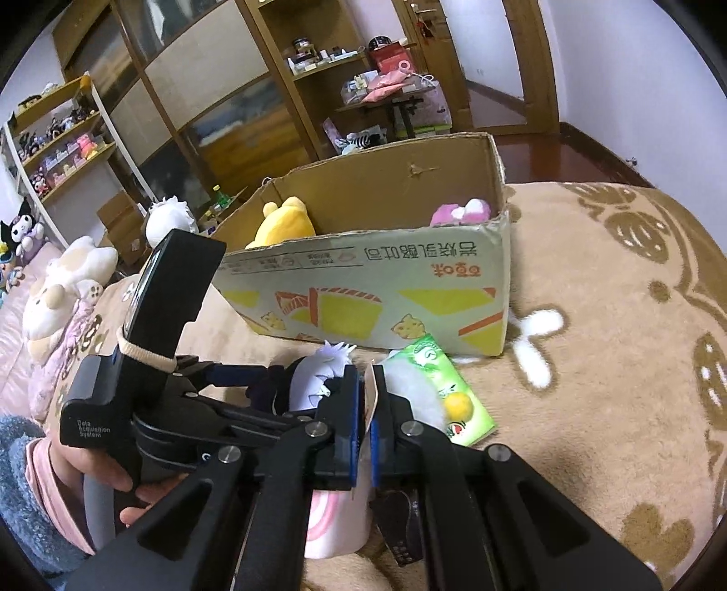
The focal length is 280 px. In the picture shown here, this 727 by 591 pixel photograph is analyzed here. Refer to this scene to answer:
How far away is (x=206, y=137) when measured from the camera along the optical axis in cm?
116.8

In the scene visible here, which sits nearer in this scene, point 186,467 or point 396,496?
point 186,467

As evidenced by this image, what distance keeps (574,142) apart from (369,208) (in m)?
1.906

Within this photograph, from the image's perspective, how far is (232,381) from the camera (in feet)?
0.645

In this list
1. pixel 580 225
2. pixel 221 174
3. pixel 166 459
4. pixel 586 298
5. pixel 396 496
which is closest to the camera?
pixel 166 459

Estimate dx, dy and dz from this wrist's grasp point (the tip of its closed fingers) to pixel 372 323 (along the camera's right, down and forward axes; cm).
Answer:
(0.6, -2.2, 6.3)

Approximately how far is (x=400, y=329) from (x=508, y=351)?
0.081 metres

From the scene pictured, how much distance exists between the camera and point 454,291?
0.144 m

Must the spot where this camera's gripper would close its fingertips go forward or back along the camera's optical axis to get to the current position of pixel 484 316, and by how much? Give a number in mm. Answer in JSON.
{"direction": "forward", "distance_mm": 22}

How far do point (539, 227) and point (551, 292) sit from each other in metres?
0.088

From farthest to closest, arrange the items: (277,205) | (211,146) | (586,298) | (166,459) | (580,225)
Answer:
(211,146)
(277,205)
(580,225)
(586,298)
(166,459)

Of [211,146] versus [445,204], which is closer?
[445,204]

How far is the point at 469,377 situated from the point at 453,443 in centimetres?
11.6

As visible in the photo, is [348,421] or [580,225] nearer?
[348,421]

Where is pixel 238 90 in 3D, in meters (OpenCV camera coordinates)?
(-0.569, -0.971, 0.924)

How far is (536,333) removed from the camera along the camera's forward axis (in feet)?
0.582

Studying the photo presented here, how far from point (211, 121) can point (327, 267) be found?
1547 millimetres

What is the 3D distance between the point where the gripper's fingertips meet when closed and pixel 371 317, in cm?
6.5

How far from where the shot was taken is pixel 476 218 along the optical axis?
0.192 m

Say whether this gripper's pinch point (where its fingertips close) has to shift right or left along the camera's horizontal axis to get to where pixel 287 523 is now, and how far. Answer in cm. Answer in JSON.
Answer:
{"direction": "left", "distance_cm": 1.7}

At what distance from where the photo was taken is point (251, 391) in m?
0.205

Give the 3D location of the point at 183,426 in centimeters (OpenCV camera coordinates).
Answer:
(-7.3, 5.1, 8.9)

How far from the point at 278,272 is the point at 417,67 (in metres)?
1.712

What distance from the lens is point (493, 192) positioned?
211 mm

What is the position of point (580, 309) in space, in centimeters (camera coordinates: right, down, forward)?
(17.0, 0.6, 17.0)

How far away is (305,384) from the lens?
167 mm

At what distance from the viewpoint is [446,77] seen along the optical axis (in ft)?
4.048
